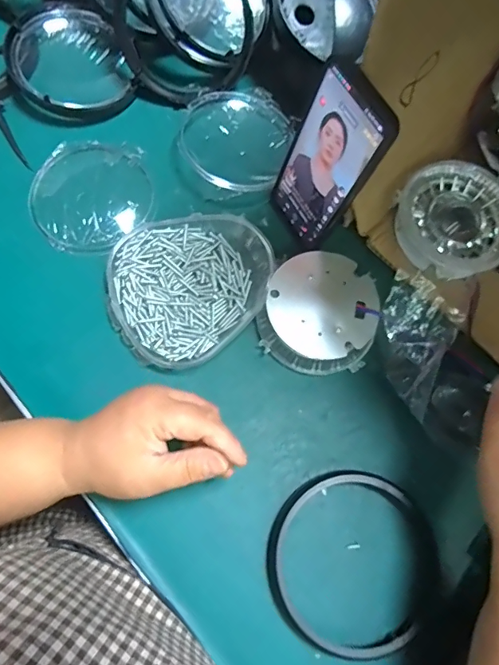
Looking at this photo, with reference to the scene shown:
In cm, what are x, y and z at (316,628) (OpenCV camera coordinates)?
(5.3, 23.3, 35.8)

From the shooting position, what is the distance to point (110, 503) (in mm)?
379

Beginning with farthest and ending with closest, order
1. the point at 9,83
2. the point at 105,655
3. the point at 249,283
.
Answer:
the point at 9,83
the point at 249,283
the point at 105,655

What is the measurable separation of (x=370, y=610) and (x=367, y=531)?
5.8cm

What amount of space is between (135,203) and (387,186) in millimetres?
248

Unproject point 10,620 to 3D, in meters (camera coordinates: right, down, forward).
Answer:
(-0.129, 0.156, 0.246)

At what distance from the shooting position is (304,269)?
0.411m

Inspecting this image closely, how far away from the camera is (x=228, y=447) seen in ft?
1.052

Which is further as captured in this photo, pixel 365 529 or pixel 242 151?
pixel 242 151

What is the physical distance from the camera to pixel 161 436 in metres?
0.314

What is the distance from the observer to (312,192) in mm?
404

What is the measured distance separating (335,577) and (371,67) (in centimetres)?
38.8

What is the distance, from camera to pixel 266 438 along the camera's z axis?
0.402 metres

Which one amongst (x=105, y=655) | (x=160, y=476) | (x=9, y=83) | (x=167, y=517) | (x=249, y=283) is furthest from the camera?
(x=9, y=83)

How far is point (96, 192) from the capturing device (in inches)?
18.09

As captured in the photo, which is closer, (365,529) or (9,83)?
(365,529)

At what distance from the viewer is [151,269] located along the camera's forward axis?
1.390 feet

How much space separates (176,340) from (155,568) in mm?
187

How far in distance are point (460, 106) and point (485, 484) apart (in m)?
0.358

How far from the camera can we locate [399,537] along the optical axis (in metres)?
0.384

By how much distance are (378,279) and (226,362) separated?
165mm

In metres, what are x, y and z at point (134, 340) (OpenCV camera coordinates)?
(-0.103, 0.007, 0.406)

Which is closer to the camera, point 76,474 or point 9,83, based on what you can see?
point 76,474
